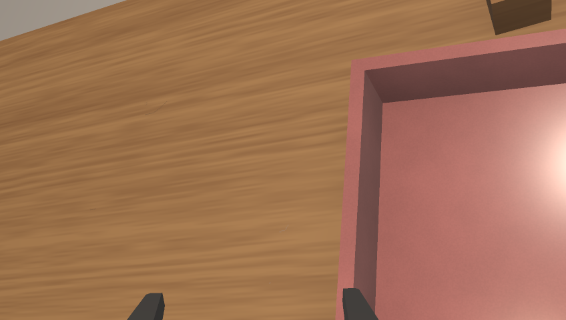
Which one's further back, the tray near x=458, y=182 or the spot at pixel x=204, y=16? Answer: the spot at pixel x=204, y=16
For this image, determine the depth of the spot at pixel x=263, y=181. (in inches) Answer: about 11.5 inches
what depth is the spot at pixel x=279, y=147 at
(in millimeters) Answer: about 297 millimeters
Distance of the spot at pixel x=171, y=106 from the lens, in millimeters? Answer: about 343 millimeters
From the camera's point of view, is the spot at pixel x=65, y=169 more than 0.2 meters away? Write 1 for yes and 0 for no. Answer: 1
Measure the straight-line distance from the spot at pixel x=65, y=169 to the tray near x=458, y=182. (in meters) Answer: about 0.256 meters
